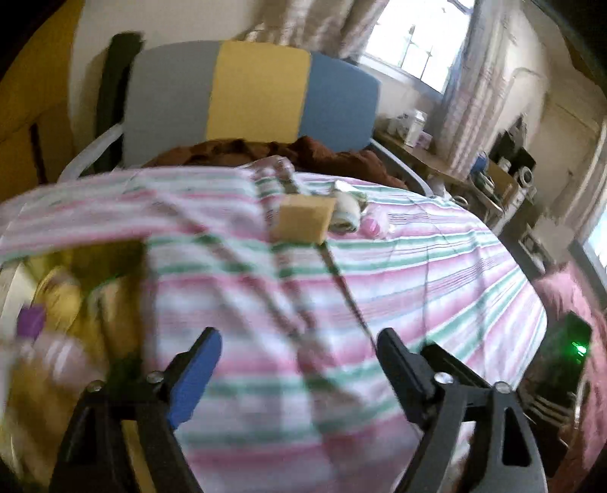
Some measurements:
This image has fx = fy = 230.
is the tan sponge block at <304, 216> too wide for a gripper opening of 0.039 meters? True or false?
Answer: true
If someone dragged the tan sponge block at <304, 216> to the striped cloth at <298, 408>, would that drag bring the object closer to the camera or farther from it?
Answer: closer
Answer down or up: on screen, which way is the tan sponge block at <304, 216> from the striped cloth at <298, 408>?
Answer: up
